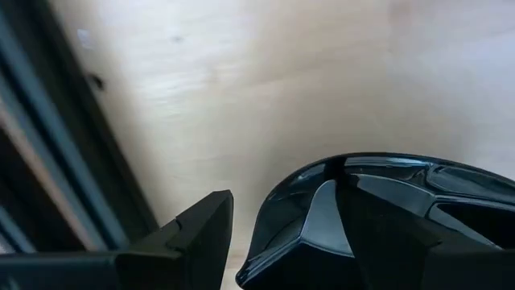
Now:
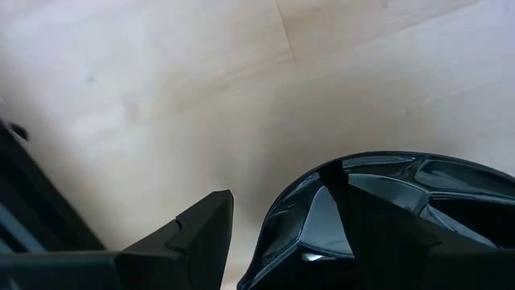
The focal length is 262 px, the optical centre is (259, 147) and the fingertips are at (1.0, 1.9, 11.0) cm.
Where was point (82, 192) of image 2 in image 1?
[142, 152]
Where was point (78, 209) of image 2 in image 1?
[134, 167]
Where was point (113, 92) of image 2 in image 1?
[198, 55]
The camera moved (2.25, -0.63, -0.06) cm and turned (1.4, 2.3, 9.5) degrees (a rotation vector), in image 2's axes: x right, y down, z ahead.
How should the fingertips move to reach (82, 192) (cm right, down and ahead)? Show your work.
Same point in image 1: (142, 152)
Lens distortion: small
Corrected for the turn = (142, 152) rotated by (-1.4, -2.3, -9.5) degrees = (132, 179)
Parallax in x = 132 - 82 = 50 px
Pixels from centre = 132 - 259 = -127 px
Depth = (focal length * move right - pixels from centre * move ahead) / parallax = (262 * 2.25 - (-127) * (-0.06)) / 50 = (589.5 - 7.62) / 50 = 581.88 / 50 = 11.6 cm
Right of the camera ~ -8.0 cm
Down from the camera ~ 2.0 cm
From the fingertips = (right, down, depth) - fingertips = (-8.0, 2.0, 11.6) - (1.0, 1.9, 11.0) = (-9.0, 0.1, 0.6) cm
Between the fingers? no
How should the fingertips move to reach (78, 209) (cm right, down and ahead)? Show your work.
Same point in image 1: (134, 167)
Lens distortion: small
Corrected for the turn = (134, 167) rotated by (-1.4, -2.3, -9.5) degrees = (126, 196)
Parallax in x = 126 - 78 = 48 px
Pixels from centre = 126 - 259 = -133 px
Depth = (focal length * move right - pixels from centre * move ahead) / parallax = (262 * 2.25 - (-133) * (-0.06)) / 48 = (589.5 - 7.98) / 48 = 581.52 / 48 = 12.1 cm
Right of the camera = (x - centre x) * depth / focal length = (78 - 259) * 12.1 / 262 = -8.4 cm
Down from the camera = (y - centre y) * depth / focal length = (209 - 147) * 12.1 / 262 = 2.9 cm
From the fingertips = (right, down, depth) - fingertips = (-8.4, 2.9, 12.1) - (1.0, 1.9, 11.0) = (-9.4, 1.0, 1.1) cm
Between the fingers? no
